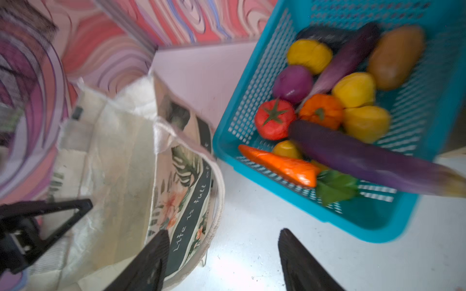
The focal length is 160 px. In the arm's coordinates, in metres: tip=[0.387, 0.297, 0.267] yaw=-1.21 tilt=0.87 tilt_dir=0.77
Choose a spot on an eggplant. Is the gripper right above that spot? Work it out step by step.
Eggplant: at (372, 164)
Spot straight below the gripper: (279, 211)
Gap right in the image ≈ 0.119 m
Gap up in the image ≈ 0.053 m
Image right, in the arm's axes = (cos(yaw), sin(yaw)) = (cos(-1.21), sin(-1.21)) = (0.353, -0.936)
Image up, in the arm's axes = (-sin(yaw), cos(yaw)) = (0.936, 0.353)
Move = gap right × image right + gap up × image up = 0.119 × (0.353, -0.936) + 0.053 × (0.936, 0.353) = (0.092, -0.093) m
Target = tip + move = (0.387, 0.297) + (0.092, -0.093) = (0.479, 0.204) m
Length of the move = √(0.092² + (-0.093)²) = 0.131 m
Lined up (within 0.02 m)? 0.131 ≥ 0.02, so no
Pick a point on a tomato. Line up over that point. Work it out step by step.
Tomato: at (274, 117)
Spot straight below the gripper: (279, 211)
Gap right in the image ≈ 0.016 m (as if seen from straight overhead; perspective puts the point's pixel left of the landing spot)
Gap up in the image ≈ 0.155 m
Image right, in the arm's axes = (cos(yaw), sin(yaw)) = (cos(-1.21), sin(-1.21)) = (0.353, -0.936)
Image up, in the arm's axes = (-sin(yaw), cos(yaw)) = (0.936, 0.353)
Move = gap right × image right + gap up × image up = 0.016 × (0.353, -0.936) + 0.155 × (0.936, 0.353) = (0.151, 0.040) m
Target = tip + move = (0.387, 0.297) + (0.151, 0.040) = (0.538, 0.337) m
Length of the move = √(0.151² + 0.040²) = 0.156 m
Already lined up (within 0.02 m)? 0.156 ≥ 0.02, so no
